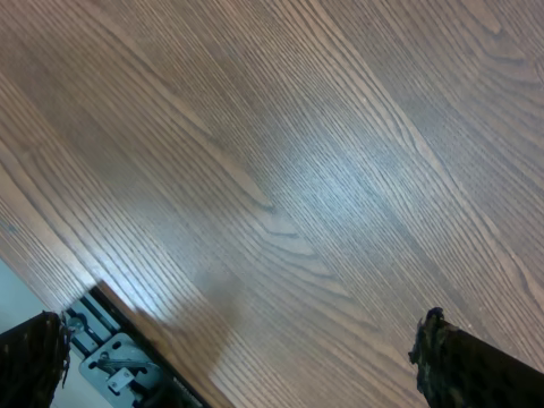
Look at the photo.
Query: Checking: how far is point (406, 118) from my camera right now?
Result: 0.382 m.
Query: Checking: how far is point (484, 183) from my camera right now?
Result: 0.397 m.
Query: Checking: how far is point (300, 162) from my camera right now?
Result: 0.383 m.
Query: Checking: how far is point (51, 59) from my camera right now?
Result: 0.354 m.
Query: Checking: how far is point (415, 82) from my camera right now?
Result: 0.378 m.
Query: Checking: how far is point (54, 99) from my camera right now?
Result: 0.359 m.
